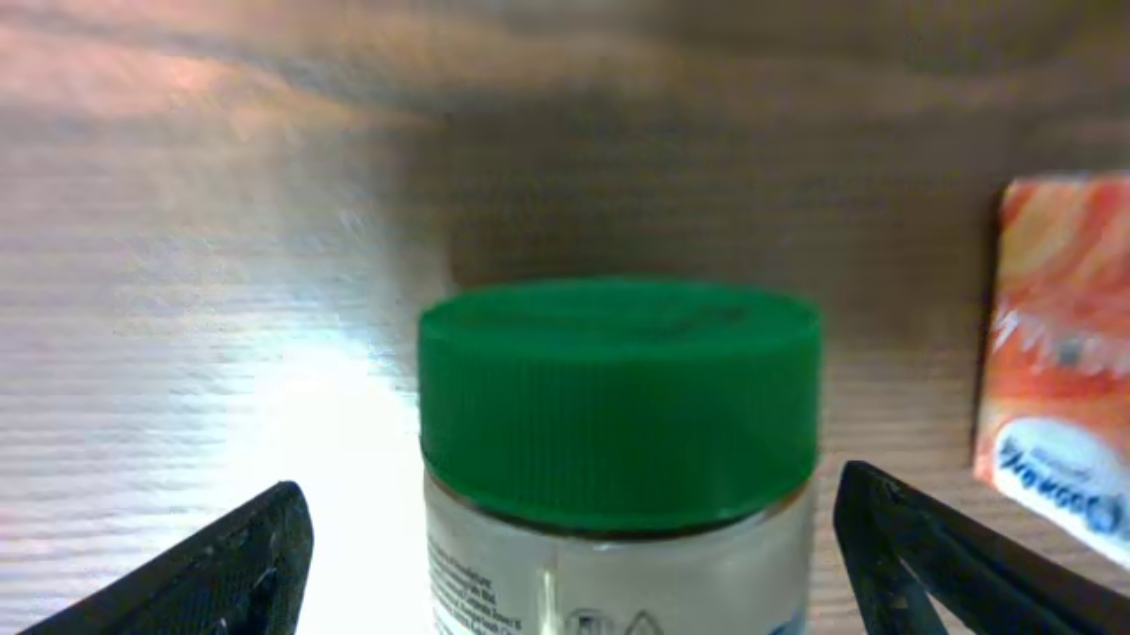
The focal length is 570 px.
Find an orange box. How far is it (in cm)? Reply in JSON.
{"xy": [1053, 425], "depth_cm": 12.0}
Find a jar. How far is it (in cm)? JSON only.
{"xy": [622, 390], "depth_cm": 6.9}
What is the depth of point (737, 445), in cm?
7.1
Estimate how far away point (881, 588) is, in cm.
8.1
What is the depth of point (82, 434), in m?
0.128
